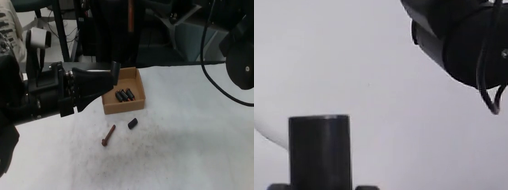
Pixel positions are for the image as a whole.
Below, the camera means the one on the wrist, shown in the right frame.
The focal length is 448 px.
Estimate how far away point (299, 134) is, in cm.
11.4
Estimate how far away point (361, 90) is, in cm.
74.8
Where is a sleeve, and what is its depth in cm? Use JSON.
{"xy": [320, 163], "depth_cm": 11.3}
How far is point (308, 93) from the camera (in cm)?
77.7
